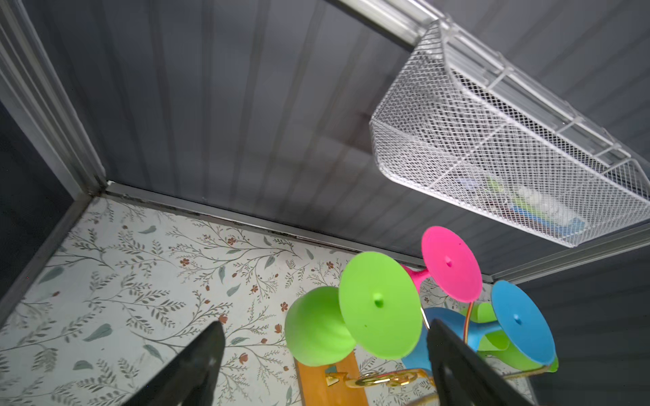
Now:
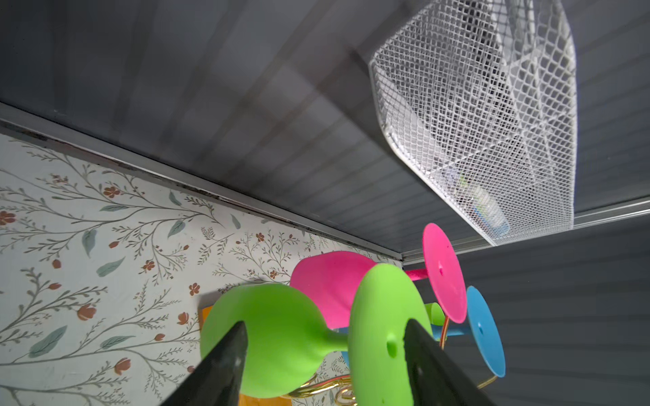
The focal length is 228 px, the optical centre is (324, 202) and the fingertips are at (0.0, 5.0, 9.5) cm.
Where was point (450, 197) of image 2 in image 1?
[468, 203]
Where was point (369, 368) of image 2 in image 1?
[355, 313]
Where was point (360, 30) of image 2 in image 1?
[364, 100]
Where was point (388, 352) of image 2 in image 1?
[375, 304]
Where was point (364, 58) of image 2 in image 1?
[373, 114]
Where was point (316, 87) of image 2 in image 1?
[346, 143]
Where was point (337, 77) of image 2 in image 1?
[359, 133]
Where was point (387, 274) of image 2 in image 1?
[371, 259]
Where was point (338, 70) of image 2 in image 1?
[357, 128]
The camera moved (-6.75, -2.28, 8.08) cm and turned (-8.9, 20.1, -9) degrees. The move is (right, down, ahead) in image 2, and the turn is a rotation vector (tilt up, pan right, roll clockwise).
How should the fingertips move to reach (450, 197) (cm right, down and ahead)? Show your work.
Match in image 1: (468, 203)
Lens distortion: small
Without the rotation = (468, 203) rotated by (8.9, -20.1, 9) degrees = (375, 183)
Shift in x = 375 - 450 = -75 px
Pixels from centre = 375 - 324 = 51 px
Depth = (focal length * move right - pixels from centre * move ahead) / shift = (228 * (-6.75) - 51 * 8.08) / (-75) = (-1539 - 412.08) / (-75) = -1951.08 / (-75) = 26.0 cm
Right of the camera = (x - centre x) * depth / focal length = (450 - 324) * 26.0 / 228 = 14.4 cm
Down from the camera = (y - centre y) * depth / focal length = (197 - 202) * 26.0 / 228 = -0.6 cm
Offset = (right, down, depth) - fingertips = (14.4, -0.6, 26.0) - (0.0, 5.0, 9.5) = (14.4, -5.6, 16.5) cm
If I closed now, would that point be between the fingertips? no
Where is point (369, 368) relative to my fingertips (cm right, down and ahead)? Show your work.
Match in image 1: (355, 313)
Lens distortion: small
Without the rotation = (355, 313) rotated by (8.9, -20.1, 9) degrees = (260, 271)
Shift in x = 260 - 369 = -109 px
Pixels from centre = 260 - 324 = -64 px
Depth = (focal length * move right - pixels from centre * move ahead) / shift = (228 * (-6.75) - (-64) * 8.08) / (-109) = (-1539 - (-517.12)) / (-109) = -1021.88 / (-109) = 9.4 cm
Right of the camera ~ 1.8 cm
Down from the camera ~ 6.4 cm
Offset = (right, down, depth) - fingertips = (1.8, 6.4, 9.4) - (0.0, 5.0, 9.5) = (1.8, 1.4, -0.1) cm
If I closed now, would that point be between the fingertips? maybe
